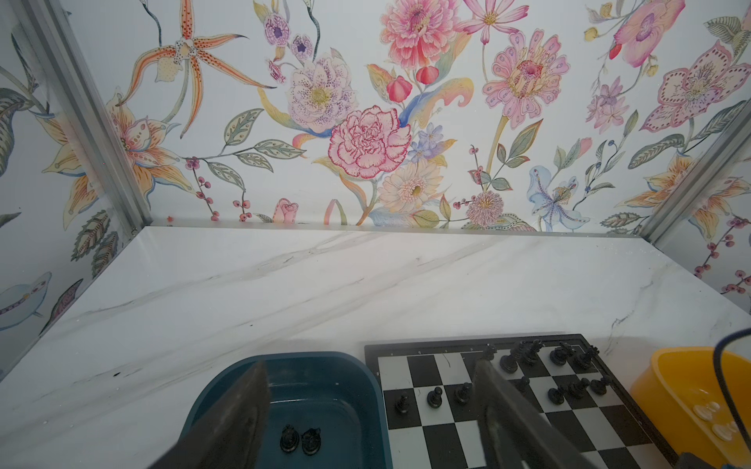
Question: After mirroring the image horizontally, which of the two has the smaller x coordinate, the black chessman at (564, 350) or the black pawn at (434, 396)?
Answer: The black chessman.

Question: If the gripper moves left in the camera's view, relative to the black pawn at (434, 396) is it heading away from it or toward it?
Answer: Away from it.

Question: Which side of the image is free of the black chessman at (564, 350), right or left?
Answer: Left.

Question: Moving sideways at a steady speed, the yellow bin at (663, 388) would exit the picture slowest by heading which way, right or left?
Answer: Left.

